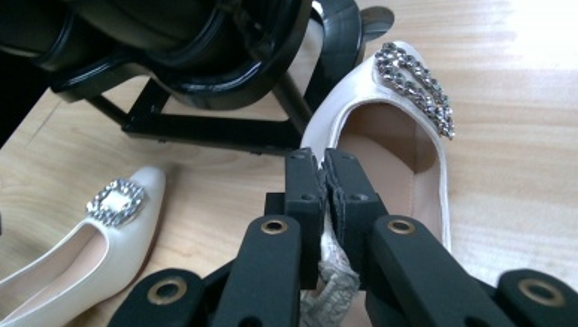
What depth does the camera see point (575,33) at? Report lengths in cm.
22.6 cm

Any idea how far point (117,132) is from the black shoe rack located at (200,53)? Report lengths in cm.
28.5 cm

Let me know how far beyond the black shoe rack located at (200,53) point (154,141) sits along the viewing direction. Report lengths in cm.
18.9 cm

Can you measure point (176,221) to point (257,236)? Report lengths in cm.
24.9 cm

